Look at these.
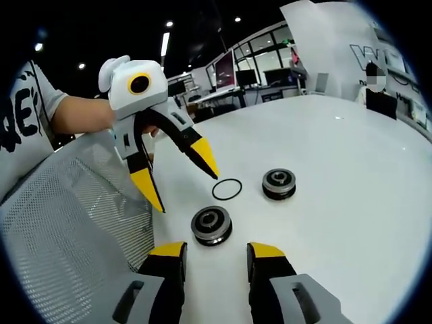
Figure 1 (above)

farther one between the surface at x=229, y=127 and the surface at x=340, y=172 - The surface at x=229, y=127.
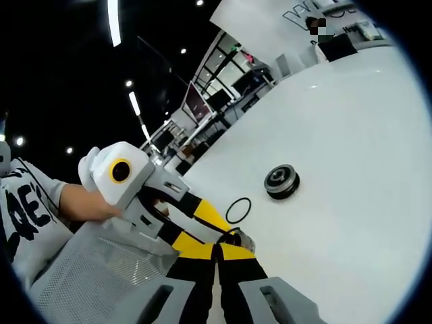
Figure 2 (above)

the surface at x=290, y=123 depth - 26.3 cm.
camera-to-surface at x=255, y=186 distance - 20.6 cm.
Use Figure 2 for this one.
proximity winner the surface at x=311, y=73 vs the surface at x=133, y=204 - The surface at x=133, y=204.
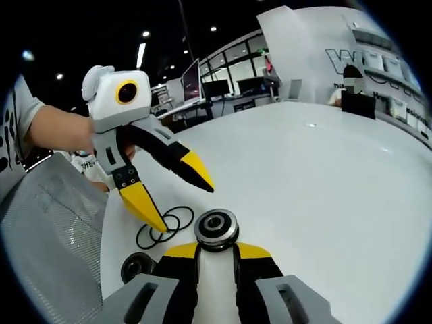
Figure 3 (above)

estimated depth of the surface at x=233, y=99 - 167.5 cm.
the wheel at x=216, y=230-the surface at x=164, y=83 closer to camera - The wheel at x=216, y=230.
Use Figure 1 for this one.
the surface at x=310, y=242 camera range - 10.2 cm.
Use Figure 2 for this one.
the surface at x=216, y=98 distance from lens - 209.6 cm.
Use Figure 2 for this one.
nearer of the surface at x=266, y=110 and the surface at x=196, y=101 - The surface at x=266, y=110.
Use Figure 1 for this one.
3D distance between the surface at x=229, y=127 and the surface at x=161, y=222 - 34.3 cm.
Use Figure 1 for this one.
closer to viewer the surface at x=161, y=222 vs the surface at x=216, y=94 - The surface at x=161, y=222.
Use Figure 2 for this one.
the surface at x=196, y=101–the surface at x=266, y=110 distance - 45.8 cm.
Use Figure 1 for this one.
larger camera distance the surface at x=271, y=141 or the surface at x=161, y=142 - The surface at x=161, y=142.
